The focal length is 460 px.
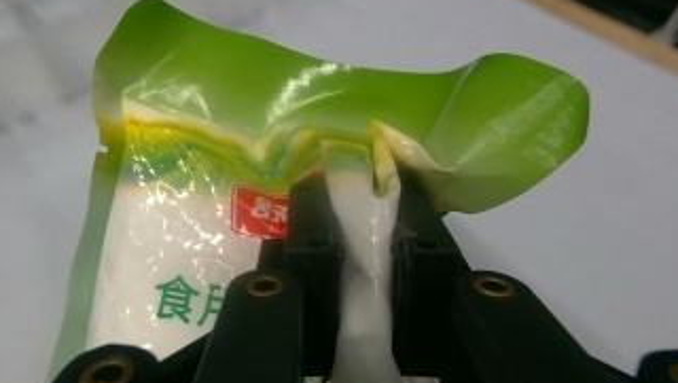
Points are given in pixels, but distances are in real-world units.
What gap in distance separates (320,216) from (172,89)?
0.063 metres

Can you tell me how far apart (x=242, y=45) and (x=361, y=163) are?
0.057 meters

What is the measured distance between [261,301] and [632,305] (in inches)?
7.97

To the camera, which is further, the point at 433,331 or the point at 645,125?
the point at 645,125

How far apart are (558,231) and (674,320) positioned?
0.188 feet

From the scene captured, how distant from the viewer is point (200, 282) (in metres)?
0.099

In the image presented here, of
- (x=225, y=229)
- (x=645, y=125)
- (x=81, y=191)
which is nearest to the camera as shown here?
(x=225, y=229)

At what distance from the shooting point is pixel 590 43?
33.0 centimetres

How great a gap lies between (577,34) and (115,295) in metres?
0.347

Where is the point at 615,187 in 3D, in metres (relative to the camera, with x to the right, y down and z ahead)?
(0.144, -0.002, 0.251)

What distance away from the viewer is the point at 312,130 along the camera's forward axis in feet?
0.392

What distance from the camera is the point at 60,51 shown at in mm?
237

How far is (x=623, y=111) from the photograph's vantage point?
288mm

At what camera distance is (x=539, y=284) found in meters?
0.212

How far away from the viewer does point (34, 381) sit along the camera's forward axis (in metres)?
0.168

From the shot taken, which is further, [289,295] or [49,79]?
[49,79]

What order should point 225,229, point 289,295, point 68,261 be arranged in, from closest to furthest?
point 289,295, point 225,229, point 68,261

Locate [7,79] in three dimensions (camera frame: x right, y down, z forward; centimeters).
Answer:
(-17.3, -5.9, 22.7)

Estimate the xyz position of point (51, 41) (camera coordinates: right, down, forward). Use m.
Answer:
(-0.150, -0.079, 0.229)

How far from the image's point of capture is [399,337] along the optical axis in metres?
0.080

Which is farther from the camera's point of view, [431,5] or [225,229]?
[431,5]

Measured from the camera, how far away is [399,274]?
81mm

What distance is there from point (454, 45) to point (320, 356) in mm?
285
